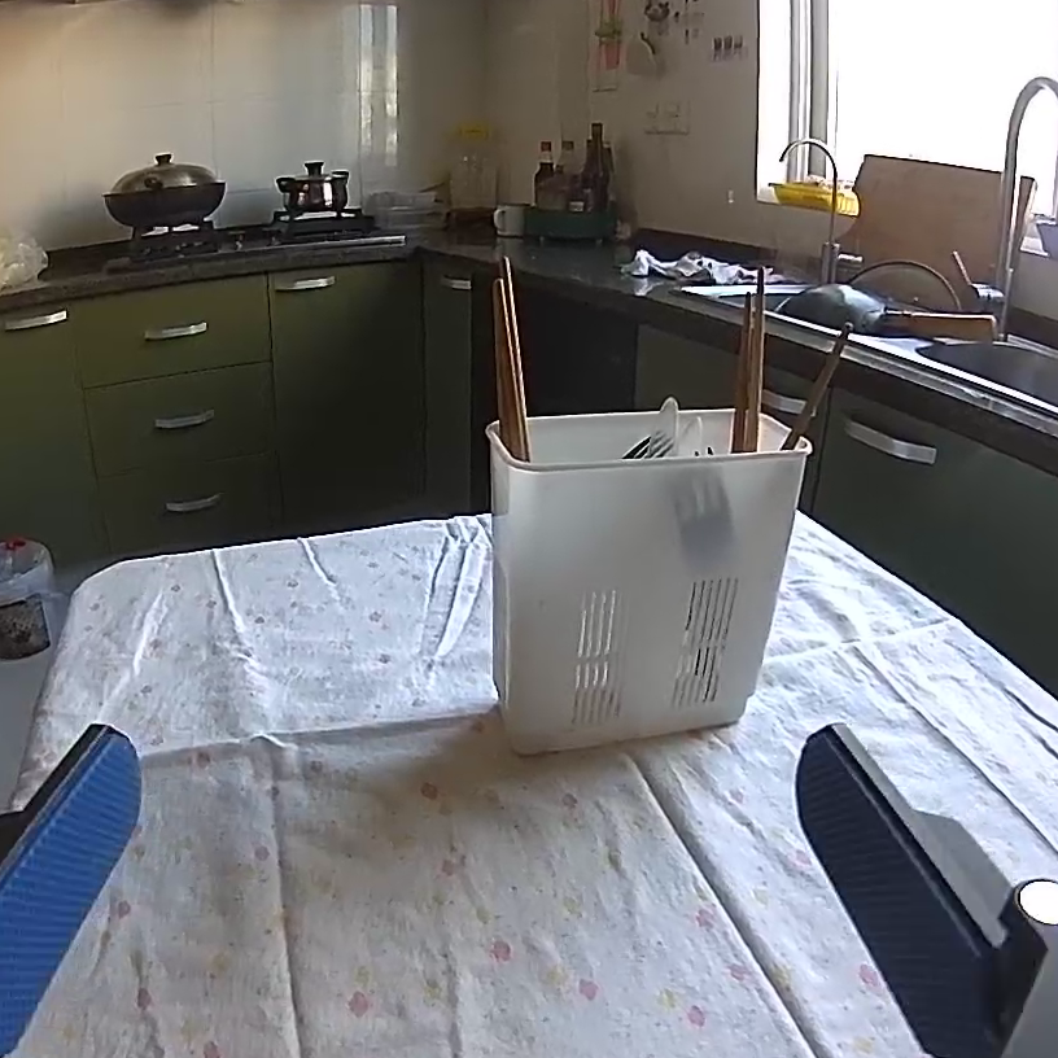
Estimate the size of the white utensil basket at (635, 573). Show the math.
Physical span ≈ 16.5 cm
Edges: (647, 412), (657, 735)
Apparent span = √((657 - 647)² + (735 - 412)²) = 323 px
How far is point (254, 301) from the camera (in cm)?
181.8
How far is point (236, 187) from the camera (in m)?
2.196
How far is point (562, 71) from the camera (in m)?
2.058
